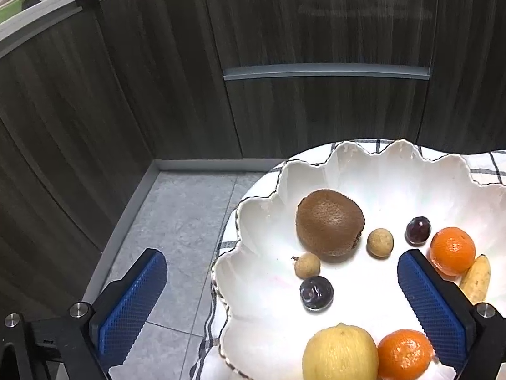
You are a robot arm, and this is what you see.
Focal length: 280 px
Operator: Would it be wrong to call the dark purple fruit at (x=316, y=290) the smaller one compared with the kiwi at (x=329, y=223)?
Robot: no
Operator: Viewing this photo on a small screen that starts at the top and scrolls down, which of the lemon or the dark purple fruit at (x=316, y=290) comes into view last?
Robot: the lemon
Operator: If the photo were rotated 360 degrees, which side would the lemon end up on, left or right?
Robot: right
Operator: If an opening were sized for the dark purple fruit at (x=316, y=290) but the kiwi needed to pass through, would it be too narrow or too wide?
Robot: too narrow
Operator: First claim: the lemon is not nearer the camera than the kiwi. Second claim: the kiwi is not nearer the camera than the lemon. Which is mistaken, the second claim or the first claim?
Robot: the first claim
